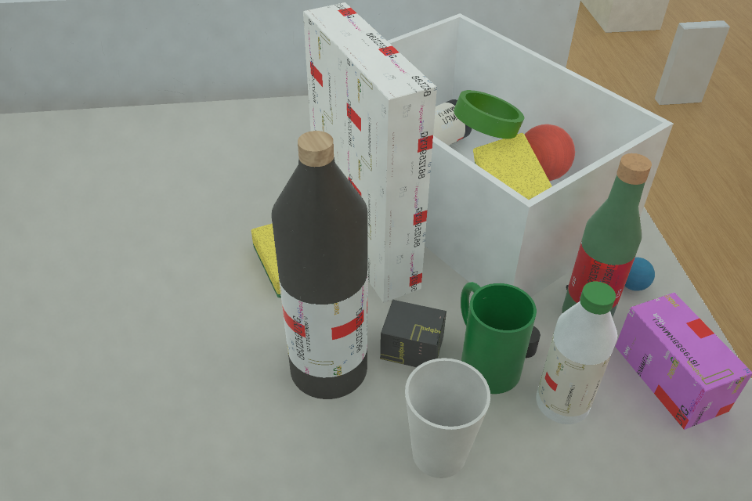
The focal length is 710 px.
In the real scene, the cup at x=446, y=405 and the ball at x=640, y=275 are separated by 32.1 centimetres, point to point.
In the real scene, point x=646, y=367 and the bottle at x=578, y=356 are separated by 15.2 centimetres, point to point.
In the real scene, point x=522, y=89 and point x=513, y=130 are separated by 14.6 centimetres, point to point.
